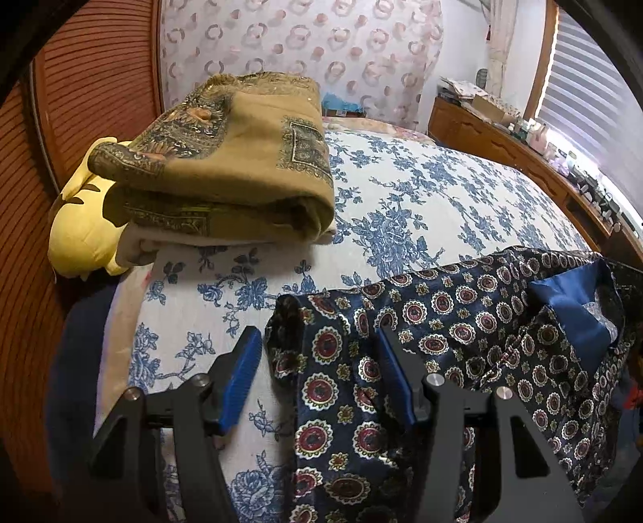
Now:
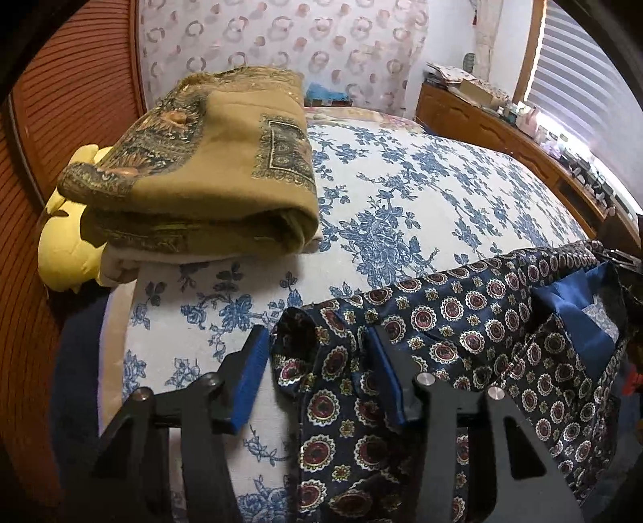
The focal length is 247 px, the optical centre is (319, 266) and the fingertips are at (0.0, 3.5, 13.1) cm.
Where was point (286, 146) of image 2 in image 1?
[307, 144]
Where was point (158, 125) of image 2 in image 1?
[184, 119]
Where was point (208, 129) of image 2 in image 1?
[233, 126]
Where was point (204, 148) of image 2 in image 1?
[229, 142]
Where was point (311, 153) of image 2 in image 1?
[328, 154]
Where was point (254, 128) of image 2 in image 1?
[277, 128]
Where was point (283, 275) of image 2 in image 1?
[298, 262]
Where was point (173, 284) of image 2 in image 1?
[192, 264]
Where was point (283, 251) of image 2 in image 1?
[300, 238]
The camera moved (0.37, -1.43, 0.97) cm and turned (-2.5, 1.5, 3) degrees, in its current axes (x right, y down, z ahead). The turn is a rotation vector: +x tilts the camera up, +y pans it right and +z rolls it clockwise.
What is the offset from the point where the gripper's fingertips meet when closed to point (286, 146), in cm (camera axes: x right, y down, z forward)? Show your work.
Same point in image 1: (307, 144)
Lens distortion: small
Without the rotation = (307, 144) rotated by (2.5, -1.5, -3) degrees = (293, 131)
Shift in y = 131 - 146 = -15 px
Pixels from centre = 131 - 266 = -135 px
Depth = (focal length * move down - pixels from centre * move ahead) / shift = (247 * (-1.43) - (-135) * 0.97) / (-15) = (-353.21 - (-130.95)) / (-15) = -222.26 / (-15) = 14.8 cm
Right of the camera: about -2.2 cm
Down from the camera: about -7.9 cm
Offset = (right, down, depth) - fingertips = (-2.2, -7.9, 14.8) - (0.0, 3.5, 13.1) = (-2.2, -11.4, 1.7) cm
Is that point where the fingertips would close? no
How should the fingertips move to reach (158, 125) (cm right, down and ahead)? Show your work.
Same point in image 1: (184, 119)
Lens distortion: too large to triangulate
Depth: about 15.9 cm
Right of the camera: about -14.4 cm
Down from the camera: about -12.6 cm
Offset = (right, down, depth) - fingertips = (-14.4, -12.6, 15.9) - (0.0, 3.5, 13.1) = (-14.4, -16.1, 2.8) cm
Is that point where the fingertips would close? no
